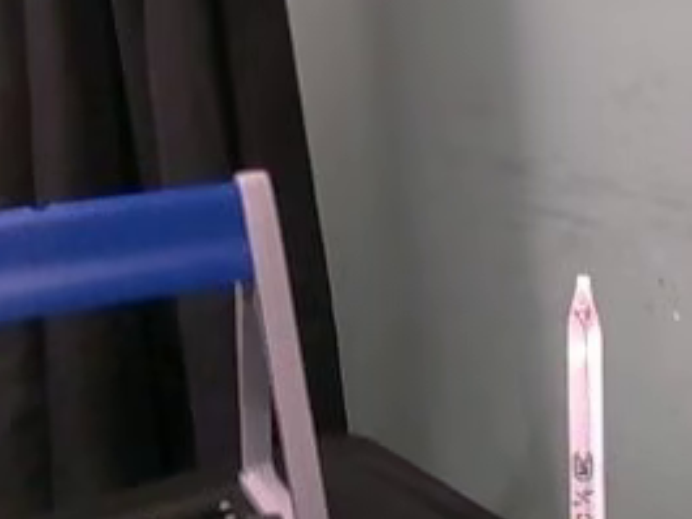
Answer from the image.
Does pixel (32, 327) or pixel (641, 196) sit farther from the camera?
Pixel (32, 327).
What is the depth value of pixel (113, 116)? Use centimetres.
120 cm.
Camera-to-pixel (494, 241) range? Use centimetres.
121 cm.
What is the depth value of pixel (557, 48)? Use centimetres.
104 cm.
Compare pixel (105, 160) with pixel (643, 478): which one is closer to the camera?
Pixel (643, 478).
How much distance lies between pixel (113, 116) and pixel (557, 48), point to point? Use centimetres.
50 cm.
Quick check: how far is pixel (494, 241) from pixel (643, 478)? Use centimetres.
33 cm.
